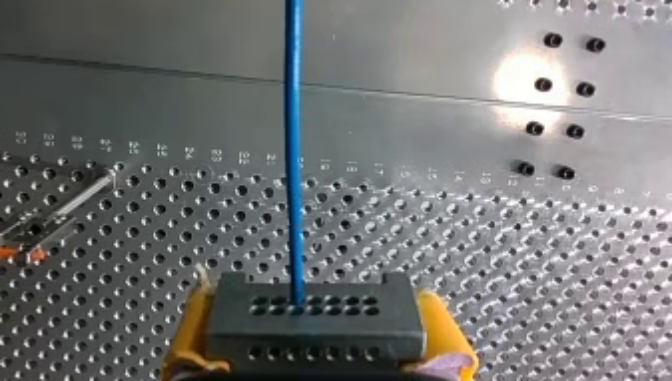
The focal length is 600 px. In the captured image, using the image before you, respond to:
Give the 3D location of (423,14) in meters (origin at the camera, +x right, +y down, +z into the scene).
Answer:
(0.059, -0.119, 0.421)

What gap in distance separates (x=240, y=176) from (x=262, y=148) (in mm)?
27

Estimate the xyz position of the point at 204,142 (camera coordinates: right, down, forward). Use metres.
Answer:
(-0.095, -0.035, 0.434)

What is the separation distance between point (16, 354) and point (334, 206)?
283 millimetres

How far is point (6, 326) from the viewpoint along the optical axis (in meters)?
0.460

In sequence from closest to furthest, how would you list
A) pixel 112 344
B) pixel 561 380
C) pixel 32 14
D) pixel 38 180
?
pixel 32 14
pixel 38 180
pixel 112 344
pixel 561 380

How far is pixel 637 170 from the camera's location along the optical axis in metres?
0.457

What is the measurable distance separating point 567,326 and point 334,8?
30.6 cm

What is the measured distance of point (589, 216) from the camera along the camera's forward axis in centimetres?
46.5

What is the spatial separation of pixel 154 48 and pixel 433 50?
0.193 m

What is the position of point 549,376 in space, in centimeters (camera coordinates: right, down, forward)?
(17.5, 15.3, 49.8)

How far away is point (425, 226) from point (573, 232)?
11.3cm

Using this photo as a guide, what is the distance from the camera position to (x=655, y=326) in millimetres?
492

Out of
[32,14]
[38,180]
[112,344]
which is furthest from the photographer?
[112,344]

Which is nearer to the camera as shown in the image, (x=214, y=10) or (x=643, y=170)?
(x=214, y=10)

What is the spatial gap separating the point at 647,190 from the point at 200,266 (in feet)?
1.113

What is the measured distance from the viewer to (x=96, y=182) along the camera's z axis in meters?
0.411

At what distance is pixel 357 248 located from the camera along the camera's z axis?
1.512ft

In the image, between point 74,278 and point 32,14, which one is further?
point 74,278

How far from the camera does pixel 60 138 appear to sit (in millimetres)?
427

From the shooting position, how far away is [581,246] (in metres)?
0.473

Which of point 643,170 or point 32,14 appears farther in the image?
point 643,170

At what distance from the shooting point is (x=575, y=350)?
493 mm
